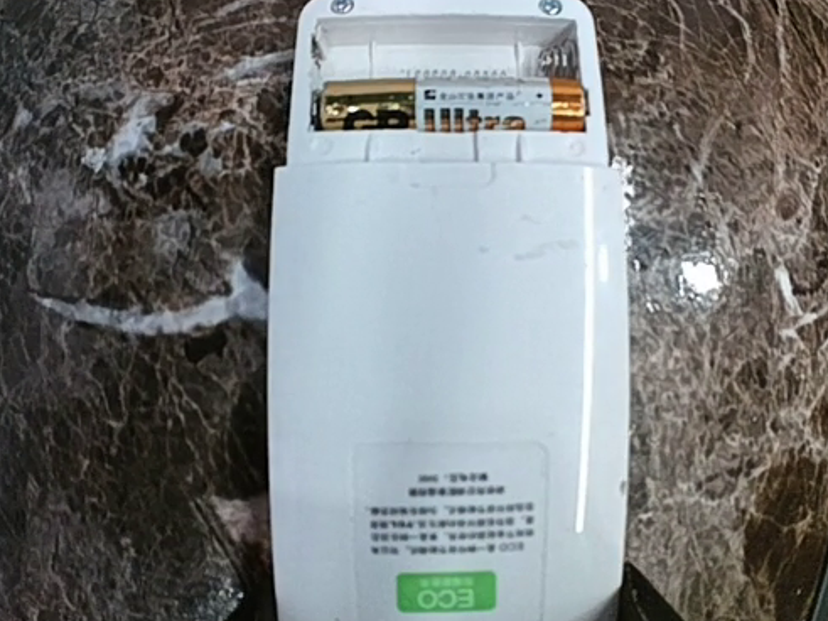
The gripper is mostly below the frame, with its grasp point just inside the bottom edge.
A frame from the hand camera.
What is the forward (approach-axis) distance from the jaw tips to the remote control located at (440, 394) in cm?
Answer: The remote control located at (440, 394): 0.5 centimetres.
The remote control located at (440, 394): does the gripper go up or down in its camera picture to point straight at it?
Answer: Nudge it up.
